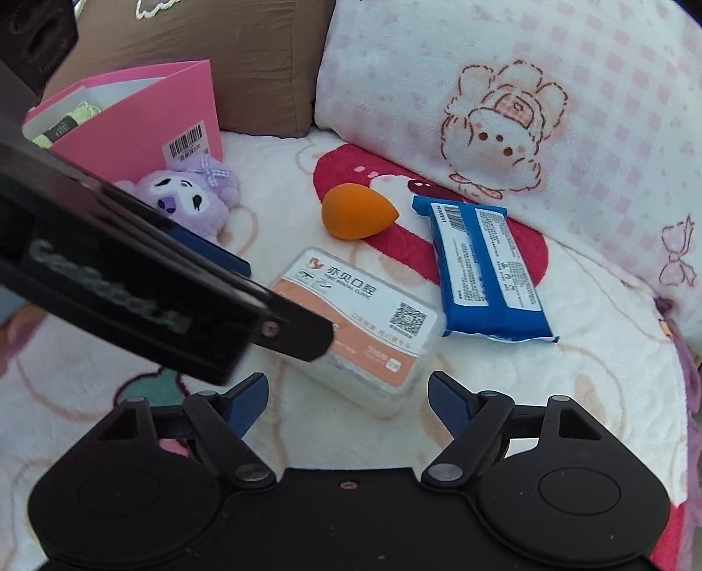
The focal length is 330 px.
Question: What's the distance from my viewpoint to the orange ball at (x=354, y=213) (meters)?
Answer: 0.210 m

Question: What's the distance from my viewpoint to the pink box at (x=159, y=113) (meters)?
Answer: 0.184 m

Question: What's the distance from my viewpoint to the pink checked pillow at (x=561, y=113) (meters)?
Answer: 0.189 m

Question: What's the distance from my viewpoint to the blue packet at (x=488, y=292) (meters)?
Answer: 0.189 m

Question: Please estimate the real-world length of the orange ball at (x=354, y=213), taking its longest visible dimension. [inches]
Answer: 2.1 in

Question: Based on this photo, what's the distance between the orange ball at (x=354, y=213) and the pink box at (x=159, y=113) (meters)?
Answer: 0.169 m

